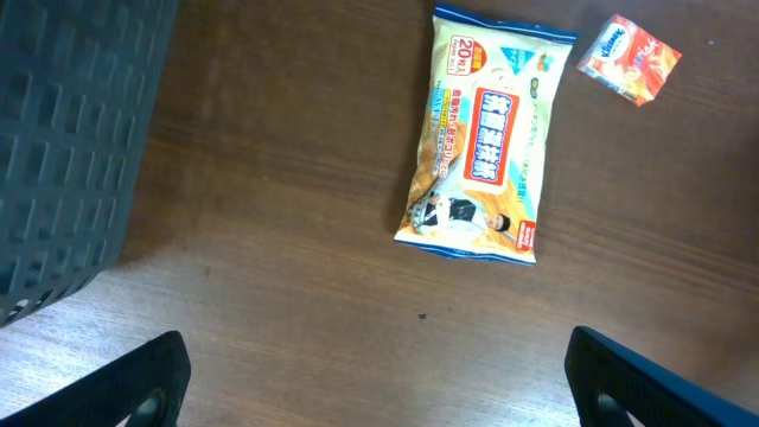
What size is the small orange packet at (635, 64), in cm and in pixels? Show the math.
Physical span ~ 7.5 cm
Opposite edges: (596, 40), (663, 82)
Span in the image = sqrt((663 - 596)**2 + (82 - 40)**2) = 79 px
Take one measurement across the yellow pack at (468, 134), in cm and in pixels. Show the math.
Physical span ~ 11.7 cm
Opposite edges: (423, 126), (545, 149)
Span in the image = sqrt((545 - 423)**2 + (149 - 126)**2) = 124 px
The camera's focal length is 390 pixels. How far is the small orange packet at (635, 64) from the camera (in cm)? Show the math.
Depth = focal length * physical span / span in the image = 390 * 7.5 / 79 = 37.0 cm
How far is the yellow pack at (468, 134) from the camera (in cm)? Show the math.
Depth = focal length * physical span / span in the image = 390 * 11.7 / 124 = 36.8 cm
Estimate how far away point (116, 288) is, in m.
0.37
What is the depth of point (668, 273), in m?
0.39
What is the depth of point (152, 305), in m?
0.37
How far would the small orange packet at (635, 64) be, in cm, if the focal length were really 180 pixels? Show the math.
Depth = focal length * physical span / span in the image = 180 * 7.5 / 79 = 17.1 cm
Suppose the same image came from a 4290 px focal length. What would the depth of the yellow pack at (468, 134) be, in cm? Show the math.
Depth = focal length * physical span / span in the image = 4290 * 11.7 / 124 = 404.8 cm
